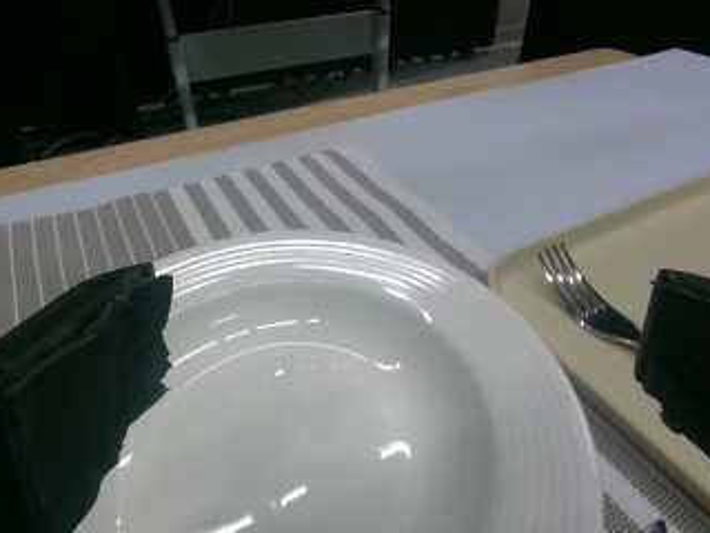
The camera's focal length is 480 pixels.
From this vantage point, how far off is the spot at pixel 313,101?

1.976 m

How far from the camera would you say the spot at pixel 462,260 is?

0.286 m

Along the viewing direction, how far away is the spot at pixel 504,63?

2.387 m

Is the spot at pixel 112,238 more than 0.5 m from where the picture was taken? (Y/N)

N

Okay, how far behind the spot at pixel 575,61 does the spot at pixel 345,74 sit?

1.515 m

Could you tell me how far apart the spot at pixel 462,260 and the spot at pixel 112,238 really are?

0.218 m

Depth estimate for the spot at pixel 513,185, please.

0.354 m

How much is the distance from the spot at pixel 345,74 to the spot at pixel 513,185?

1.966 m

